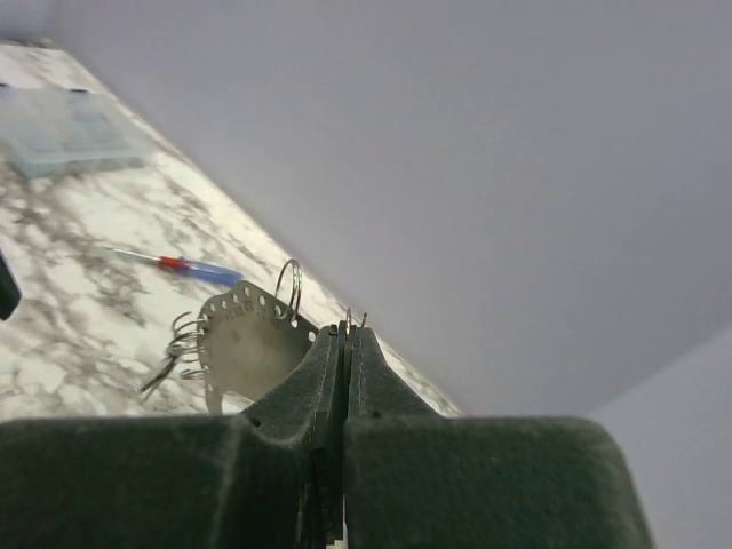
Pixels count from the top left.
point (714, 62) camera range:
53.9cm.
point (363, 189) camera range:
74.0cm.
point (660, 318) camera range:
65.7cm.
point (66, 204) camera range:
58.4cm.
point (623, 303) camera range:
66.8cm.
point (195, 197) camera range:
76.2cm.
